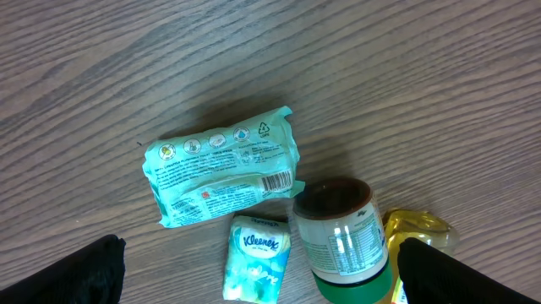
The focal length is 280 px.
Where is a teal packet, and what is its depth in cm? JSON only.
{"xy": [221, 176], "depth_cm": 21.8}
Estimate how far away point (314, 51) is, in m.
0.223
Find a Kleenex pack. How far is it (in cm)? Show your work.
Position in the image: (257, 269)
Edges: (227, 255), (286, 264)
Size in the image = √((286 - 227)² + (264 - 255)²) = 60 px
True size ≈ 5.2 cm
Depth = focal length · true size / size in the image = 280 · 5.2 / 60 = 24.3 cm
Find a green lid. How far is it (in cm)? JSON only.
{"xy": [355, 290], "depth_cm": 20.7}
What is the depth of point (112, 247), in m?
0.088
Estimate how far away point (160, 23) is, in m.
0.208
